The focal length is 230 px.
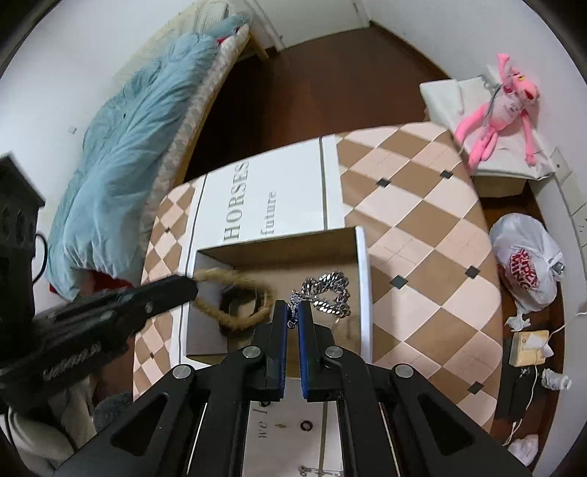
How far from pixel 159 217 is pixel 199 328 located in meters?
0.32

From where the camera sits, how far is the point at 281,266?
265mm

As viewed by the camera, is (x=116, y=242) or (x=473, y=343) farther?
(x=116, y=242)

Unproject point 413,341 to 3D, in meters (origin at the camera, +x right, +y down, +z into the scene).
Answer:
(0.118, 0.088, 0.183)

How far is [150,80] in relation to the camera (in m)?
1.07

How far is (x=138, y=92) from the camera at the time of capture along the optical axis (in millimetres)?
1131

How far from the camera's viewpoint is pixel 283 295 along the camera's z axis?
253 mm

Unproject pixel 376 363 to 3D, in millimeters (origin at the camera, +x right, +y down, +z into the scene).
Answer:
(83, 111, 191)

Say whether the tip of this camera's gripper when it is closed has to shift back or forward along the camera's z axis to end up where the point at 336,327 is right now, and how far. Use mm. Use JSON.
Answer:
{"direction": "forward", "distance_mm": 89}

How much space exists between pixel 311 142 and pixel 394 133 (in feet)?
0.41

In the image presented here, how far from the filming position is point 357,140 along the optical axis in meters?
0.28

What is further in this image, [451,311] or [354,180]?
[354,180]

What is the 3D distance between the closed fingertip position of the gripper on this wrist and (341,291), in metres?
0.11

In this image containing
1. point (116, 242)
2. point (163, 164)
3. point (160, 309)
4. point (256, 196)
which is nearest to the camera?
point (160, 309)

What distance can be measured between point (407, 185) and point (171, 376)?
0.912 ft

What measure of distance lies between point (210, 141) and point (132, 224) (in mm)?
1075

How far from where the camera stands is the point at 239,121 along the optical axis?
1231 millimetres

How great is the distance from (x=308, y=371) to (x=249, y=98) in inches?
66.48

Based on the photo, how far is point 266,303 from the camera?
0.817ft

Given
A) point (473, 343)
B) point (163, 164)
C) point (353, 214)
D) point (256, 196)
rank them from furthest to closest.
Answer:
point (163, 164) → point (256, 196) → point (353, 214) → point (473, 343)

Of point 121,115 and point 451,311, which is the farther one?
point 121,115

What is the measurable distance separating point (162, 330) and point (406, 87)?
4.458ft

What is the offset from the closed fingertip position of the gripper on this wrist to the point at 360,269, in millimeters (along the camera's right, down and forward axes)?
(49, -22, 30)

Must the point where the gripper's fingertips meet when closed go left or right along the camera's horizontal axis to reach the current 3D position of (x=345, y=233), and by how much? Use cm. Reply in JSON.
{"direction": "right", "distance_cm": 4.4}

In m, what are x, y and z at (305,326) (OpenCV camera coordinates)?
(0.006, 0.034, 0.095)

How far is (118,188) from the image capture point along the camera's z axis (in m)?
0.40

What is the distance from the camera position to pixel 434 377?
0.16m
